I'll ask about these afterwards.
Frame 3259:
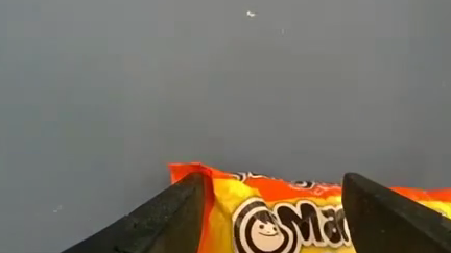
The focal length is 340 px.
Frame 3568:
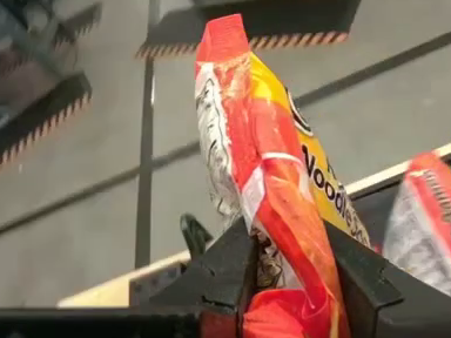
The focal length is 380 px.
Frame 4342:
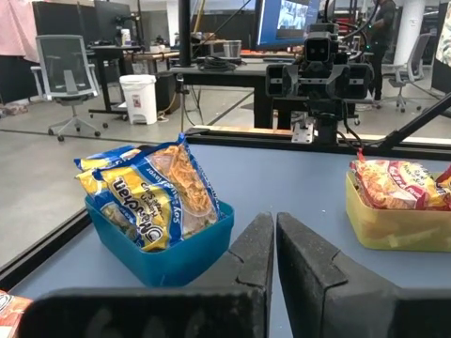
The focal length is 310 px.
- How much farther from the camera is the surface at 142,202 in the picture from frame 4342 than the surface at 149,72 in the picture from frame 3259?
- 9.0 inches
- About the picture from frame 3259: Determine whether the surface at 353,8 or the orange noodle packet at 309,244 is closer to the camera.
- the orange noodle packet at 309,244
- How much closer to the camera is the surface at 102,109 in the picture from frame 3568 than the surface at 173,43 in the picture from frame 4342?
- 112.8 inches
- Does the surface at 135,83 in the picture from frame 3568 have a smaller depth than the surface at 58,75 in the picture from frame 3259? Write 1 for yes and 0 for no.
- 0
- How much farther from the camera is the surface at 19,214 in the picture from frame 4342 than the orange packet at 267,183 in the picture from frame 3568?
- 84.1 inches
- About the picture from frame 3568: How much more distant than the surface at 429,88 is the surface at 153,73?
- 32.7 inches
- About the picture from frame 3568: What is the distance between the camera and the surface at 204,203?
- 60.3 inches
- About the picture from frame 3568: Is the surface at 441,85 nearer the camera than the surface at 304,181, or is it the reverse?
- the surface at 304,181
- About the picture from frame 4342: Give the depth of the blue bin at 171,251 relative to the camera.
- 12.5 inches
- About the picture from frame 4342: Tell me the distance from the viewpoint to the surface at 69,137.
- 149.9 inches
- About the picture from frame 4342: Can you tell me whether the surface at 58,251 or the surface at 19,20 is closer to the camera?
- the surface at 58,251
